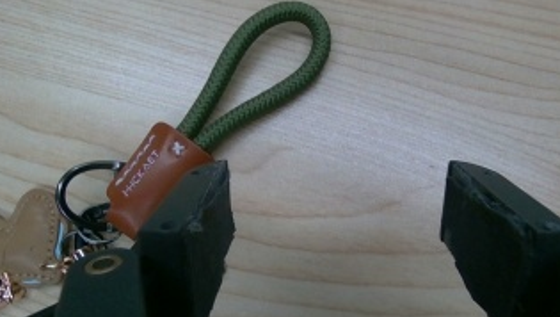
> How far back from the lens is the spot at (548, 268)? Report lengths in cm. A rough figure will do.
Maybe 7 cm.
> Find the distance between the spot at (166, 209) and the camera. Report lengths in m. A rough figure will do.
Roughly 0.08 m from the viewpoint.
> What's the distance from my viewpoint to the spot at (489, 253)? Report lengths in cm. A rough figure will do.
Approximately 8 cm.
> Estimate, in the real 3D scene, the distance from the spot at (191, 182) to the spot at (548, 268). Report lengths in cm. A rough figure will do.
The distance is about 7 cm.
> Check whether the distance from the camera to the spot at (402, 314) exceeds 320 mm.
nope
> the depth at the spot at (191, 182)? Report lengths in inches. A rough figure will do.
The depth is 4 in.
